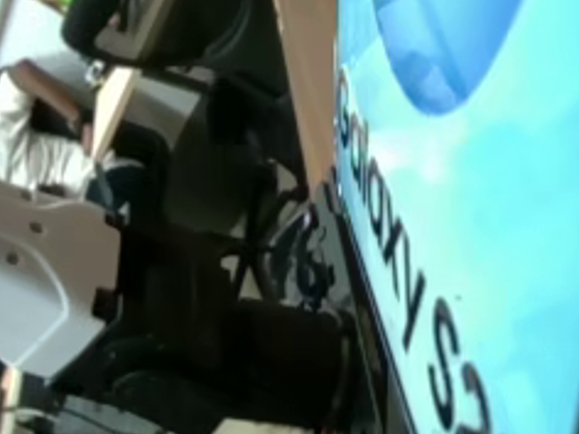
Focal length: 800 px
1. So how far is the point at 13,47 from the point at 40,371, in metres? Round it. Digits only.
2.00
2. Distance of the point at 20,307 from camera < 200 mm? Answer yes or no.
no
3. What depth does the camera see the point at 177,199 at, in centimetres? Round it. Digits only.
209
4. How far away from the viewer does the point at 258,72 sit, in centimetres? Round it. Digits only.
169
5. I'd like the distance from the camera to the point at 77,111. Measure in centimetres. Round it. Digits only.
218
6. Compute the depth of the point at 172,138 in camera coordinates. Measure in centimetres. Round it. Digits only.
212
